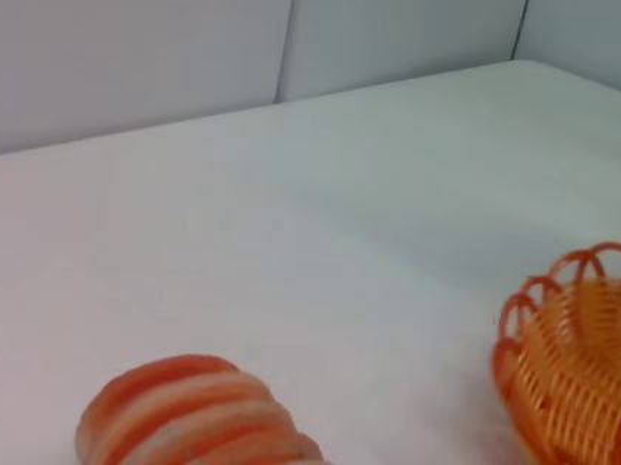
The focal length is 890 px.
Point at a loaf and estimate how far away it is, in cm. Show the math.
Position in the image: (191, 413)
Opposite edges: (85, 410), (286, 410)
Apparent span = 286 − 85 = 201 px
True span ≈ 5.7 cm
Distance from the camera = focal length × true span ÷ apparent span = 890 × 5.7 ÷ 201 = 25.2 cm
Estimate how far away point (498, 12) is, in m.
0.875
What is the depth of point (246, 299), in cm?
38.6
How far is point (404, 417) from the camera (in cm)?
33.8
